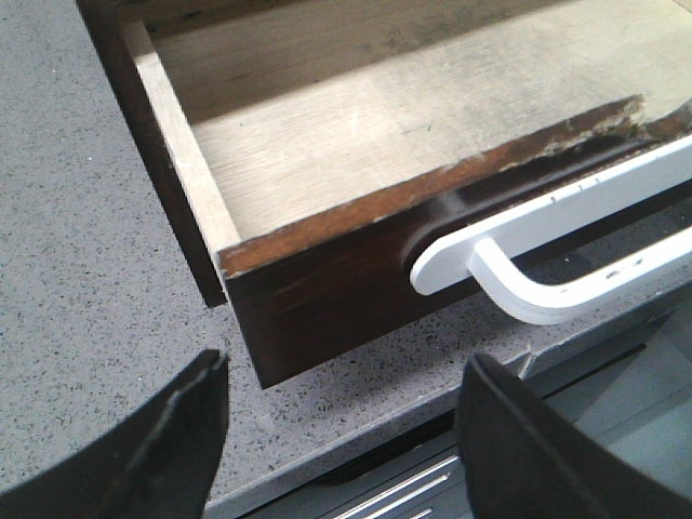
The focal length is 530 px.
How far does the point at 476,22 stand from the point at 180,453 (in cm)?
31.2

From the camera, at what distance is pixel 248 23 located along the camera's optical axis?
314mm

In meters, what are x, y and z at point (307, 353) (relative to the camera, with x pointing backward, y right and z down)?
(-0.182, -0.013, 0.039)

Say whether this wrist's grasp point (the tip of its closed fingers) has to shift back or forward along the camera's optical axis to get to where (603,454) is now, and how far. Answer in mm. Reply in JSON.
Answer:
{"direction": "back", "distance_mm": 39}

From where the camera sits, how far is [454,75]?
29.8cm

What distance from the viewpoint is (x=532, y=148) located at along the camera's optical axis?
15.4cm

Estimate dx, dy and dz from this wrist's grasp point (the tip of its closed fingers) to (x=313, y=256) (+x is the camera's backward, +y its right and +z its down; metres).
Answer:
(-0.025, -0.009, -0.028)

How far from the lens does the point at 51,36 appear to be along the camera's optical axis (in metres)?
0.532

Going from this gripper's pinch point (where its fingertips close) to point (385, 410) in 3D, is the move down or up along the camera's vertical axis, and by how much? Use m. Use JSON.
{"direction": "down", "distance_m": 0.064}

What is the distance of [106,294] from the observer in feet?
1.147

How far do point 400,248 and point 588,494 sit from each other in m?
0.096

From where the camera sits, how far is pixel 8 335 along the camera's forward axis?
33.2 centimetres

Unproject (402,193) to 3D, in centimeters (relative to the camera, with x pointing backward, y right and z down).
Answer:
(-14.6, 1.5, -1.2)

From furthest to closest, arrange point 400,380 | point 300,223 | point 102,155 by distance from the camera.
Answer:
point 102,155 → point 400,380 → point 300,223

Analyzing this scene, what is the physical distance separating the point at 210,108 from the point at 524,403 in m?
0.232

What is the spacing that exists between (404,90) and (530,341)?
0.548 feet

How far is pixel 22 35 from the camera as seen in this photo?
53.4 centimetres

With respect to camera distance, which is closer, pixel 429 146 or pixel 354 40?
pixel 429 146

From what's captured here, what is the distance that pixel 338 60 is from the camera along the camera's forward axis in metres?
0.304

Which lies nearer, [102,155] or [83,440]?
[83,440]

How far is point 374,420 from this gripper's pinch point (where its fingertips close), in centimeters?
19.5

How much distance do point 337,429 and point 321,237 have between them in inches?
7.41

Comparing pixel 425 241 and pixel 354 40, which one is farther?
pixel 354 40

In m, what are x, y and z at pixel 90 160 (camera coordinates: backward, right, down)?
(-0.425, -0.203, -0.061)

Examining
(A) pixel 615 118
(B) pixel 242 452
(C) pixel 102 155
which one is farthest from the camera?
(C) pixel 102 155

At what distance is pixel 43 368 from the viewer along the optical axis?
1.046 ft

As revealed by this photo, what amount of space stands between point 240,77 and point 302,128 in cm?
5.0
